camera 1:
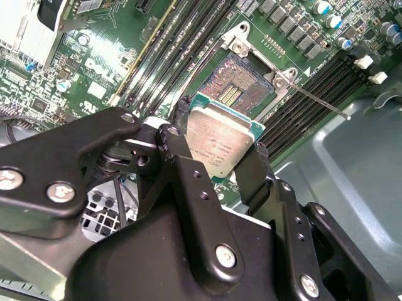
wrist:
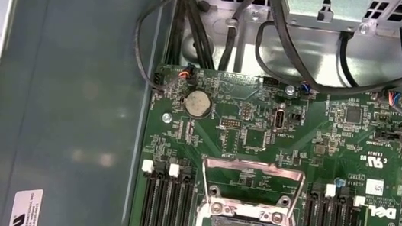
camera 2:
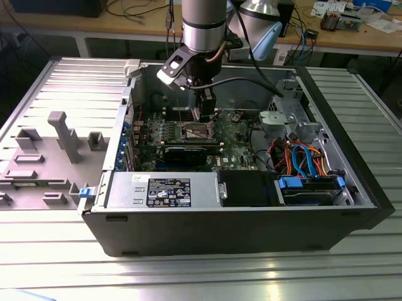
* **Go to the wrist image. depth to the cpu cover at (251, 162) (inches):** 9
